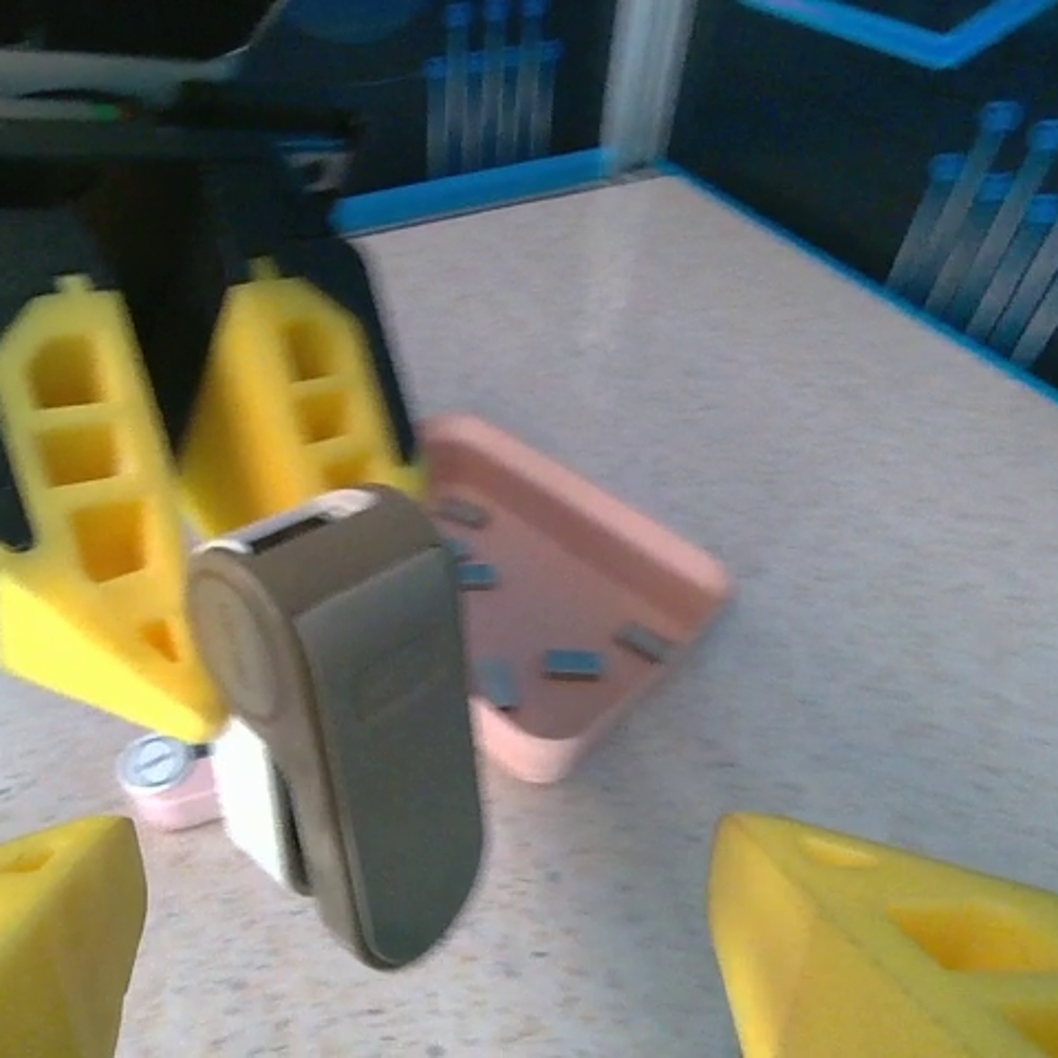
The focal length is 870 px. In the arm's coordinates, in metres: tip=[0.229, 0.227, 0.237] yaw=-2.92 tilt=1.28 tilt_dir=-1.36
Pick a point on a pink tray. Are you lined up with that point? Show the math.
Pink tray: at (587, 567)
Where the gripper would land, going straight down: (419, 973)
Gap right in the image ≈ 0.090 m
Gap up in the image ≈ 0.262 m
Image right, in the arm's axes = (cos(yaw), sin(yaw)) = (cos(-2.92), sin(-2.92)) = (-0.976, -0.220)
Image up, in the arm's axes = (-sin(yaw), cos(yaw)) = (0.220, -0.976)
Move = gap right × image right + gap up × image up = 0.090 × (-0.976, -0.220) + 0.262 × (0.220, -0.976) = (-0.030, -0.276) m
Target = tip + move = (0.229, 0.227) + (-0.030, -0.276) = (0.199, -0.049) m
Distance to move = √((-0.030)² + (-0.276)²) = 0.278 m
Lined up (within 0.02 m)? 0.278 ≥ 0.02, so no
